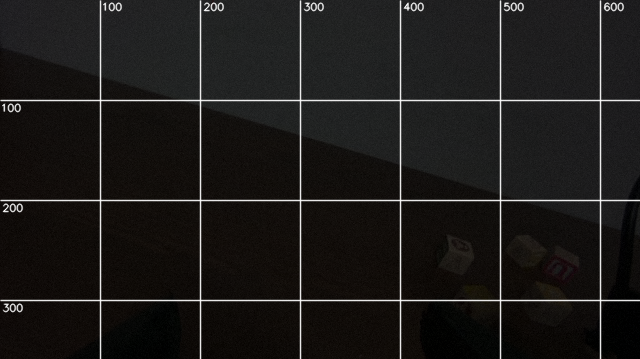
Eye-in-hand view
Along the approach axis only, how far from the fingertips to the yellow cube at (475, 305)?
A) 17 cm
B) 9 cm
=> A
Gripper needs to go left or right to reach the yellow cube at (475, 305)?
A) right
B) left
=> A
